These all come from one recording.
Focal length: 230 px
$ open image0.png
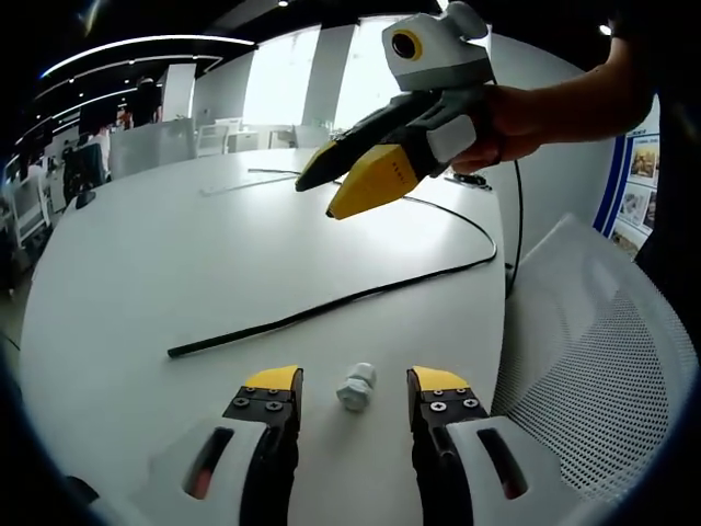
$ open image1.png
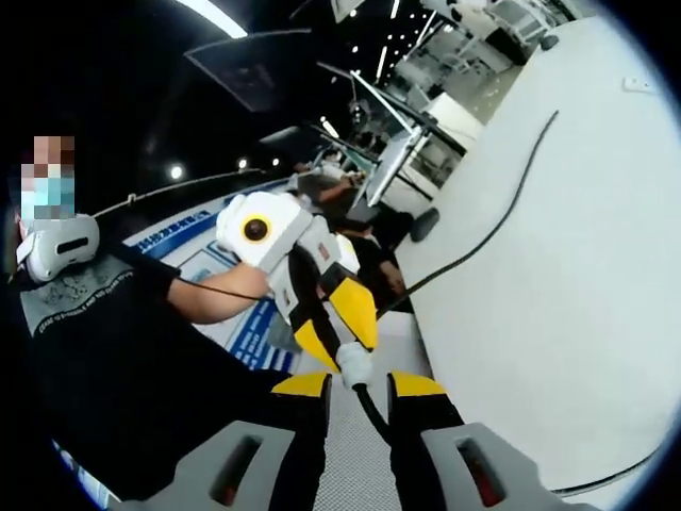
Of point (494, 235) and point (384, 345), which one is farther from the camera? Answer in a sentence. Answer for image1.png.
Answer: Between point (384, 345) and point (494, 235), the greater distance from the camera belongs to point (384, 345).
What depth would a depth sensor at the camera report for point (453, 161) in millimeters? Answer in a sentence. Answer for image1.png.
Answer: Seen from the camera, point (453, 161) lies at a depth of 2206 mm.
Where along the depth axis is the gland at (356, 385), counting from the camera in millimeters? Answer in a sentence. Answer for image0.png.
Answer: The camera is separated from the gland at (356, 385) by 142 mm.
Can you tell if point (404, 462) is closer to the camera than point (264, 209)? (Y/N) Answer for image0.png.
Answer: Y.
